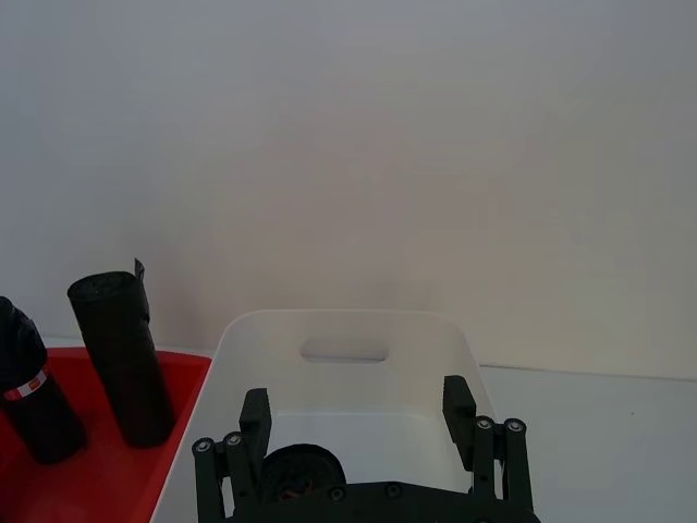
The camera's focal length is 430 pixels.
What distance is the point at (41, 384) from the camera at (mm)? about 327 mm
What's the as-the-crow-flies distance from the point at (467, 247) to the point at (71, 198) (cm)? about 37.6 cm
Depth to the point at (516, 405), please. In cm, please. about 42.4 cm
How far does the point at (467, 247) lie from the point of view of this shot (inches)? about 15.7 in
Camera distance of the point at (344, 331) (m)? about 0.375 m
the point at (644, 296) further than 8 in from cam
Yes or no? yes
